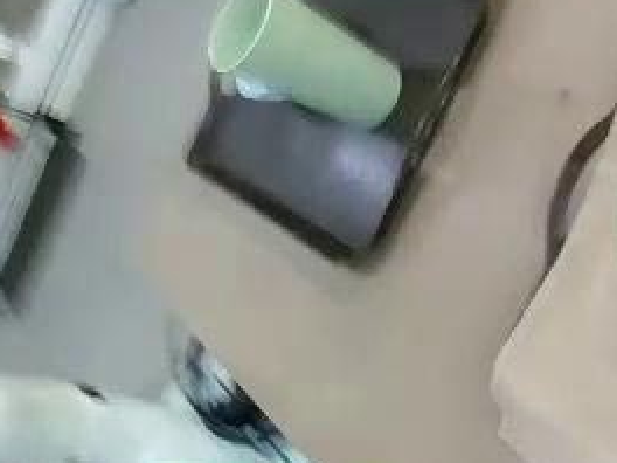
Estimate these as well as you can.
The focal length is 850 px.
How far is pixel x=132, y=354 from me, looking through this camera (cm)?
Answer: approximately 289.1 cm
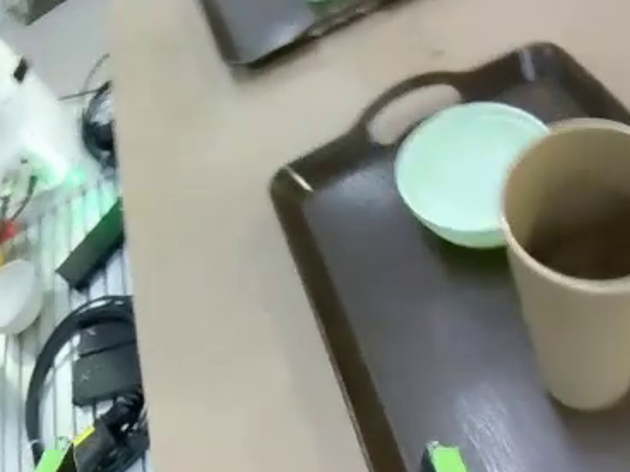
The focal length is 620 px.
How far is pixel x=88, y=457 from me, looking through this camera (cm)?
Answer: approximately 58.2 cm
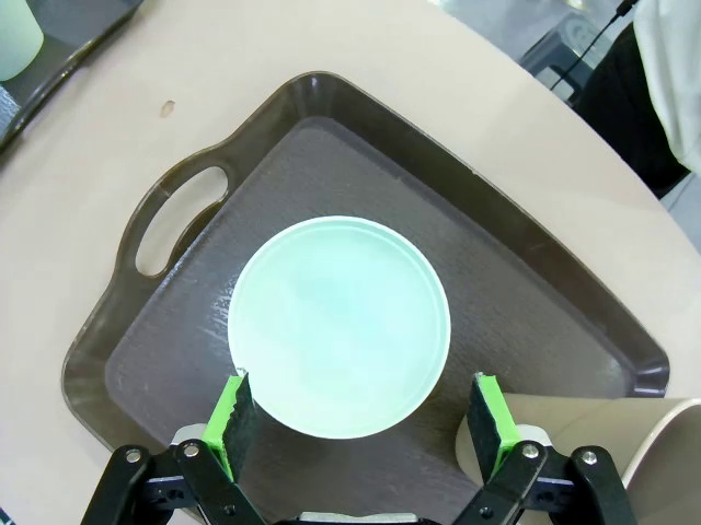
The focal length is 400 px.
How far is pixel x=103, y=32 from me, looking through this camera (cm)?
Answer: approximately 24.1 cm
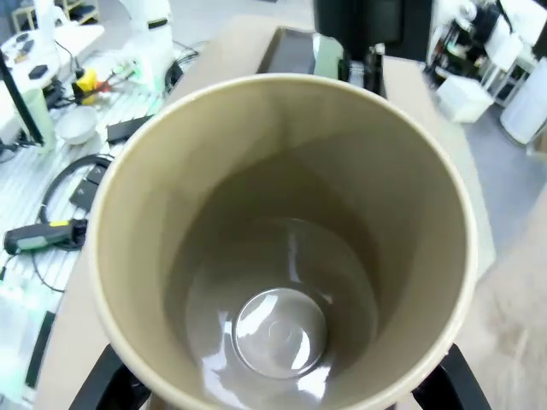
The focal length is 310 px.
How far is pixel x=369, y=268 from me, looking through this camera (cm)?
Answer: approximately 13.0 cm
